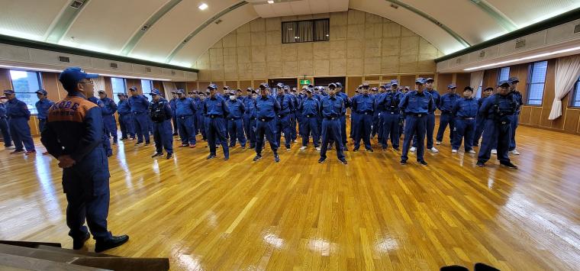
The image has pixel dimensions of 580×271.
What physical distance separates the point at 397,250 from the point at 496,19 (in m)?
10.7

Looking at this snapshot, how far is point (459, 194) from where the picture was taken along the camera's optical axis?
3523 millimetres

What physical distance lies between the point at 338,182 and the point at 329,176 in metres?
0.32

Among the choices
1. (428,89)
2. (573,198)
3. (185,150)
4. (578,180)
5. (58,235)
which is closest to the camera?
(58,235)

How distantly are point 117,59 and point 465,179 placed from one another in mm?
13860

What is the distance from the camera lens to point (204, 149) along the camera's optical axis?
7117 mm

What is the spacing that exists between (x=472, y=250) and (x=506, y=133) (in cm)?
369

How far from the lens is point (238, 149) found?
704 centimetres

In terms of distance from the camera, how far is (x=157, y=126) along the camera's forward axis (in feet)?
19.6

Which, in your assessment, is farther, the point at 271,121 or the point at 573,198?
the point at 271,121

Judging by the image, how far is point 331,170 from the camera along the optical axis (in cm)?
478

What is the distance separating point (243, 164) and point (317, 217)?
2864 mm

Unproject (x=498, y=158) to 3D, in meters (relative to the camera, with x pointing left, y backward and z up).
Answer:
(-4.25, -4.89, -0.47)

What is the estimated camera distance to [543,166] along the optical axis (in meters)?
4.82

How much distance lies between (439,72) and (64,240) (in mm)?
17009

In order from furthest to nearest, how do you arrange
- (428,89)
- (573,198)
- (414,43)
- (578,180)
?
(414,43), (428,89), (578,180), (573,198)

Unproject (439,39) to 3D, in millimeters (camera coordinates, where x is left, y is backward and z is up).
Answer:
(-8250, -13195, 5290)

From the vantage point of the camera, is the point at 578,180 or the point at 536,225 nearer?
the point at 536,225

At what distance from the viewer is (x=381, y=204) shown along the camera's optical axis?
10.5ft

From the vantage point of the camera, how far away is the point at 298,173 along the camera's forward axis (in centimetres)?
462

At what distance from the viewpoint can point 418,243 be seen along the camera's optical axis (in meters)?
2.33

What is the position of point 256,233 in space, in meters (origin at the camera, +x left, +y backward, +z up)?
(0.35, -2.55, -1.05)

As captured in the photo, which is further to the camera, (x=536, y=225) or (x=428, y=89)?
(x=428, y=89)
